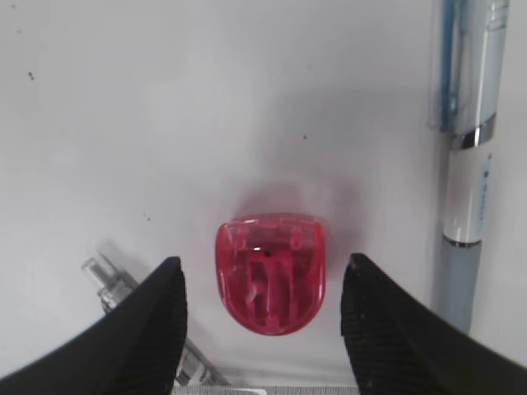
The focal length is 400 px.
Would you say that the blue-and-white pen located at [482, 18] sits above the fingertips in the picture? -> Yes.
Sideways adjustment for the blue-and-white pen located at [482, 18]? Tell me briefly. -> Looks like 58 mm right.
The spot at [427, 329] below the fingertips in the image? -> Yes.
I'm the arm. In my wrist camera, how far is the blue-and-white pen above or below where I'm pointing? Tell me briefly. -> Looks like 68 mm up.
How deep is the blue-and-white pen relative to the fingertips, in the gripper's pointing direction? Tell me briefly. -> That'd be 13 mm.
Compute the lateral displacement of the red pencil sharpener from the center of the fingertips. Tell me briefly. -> About 3 mm right, I think.
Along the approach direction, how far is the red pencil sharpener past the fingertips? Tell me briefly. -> 10 mm forward.
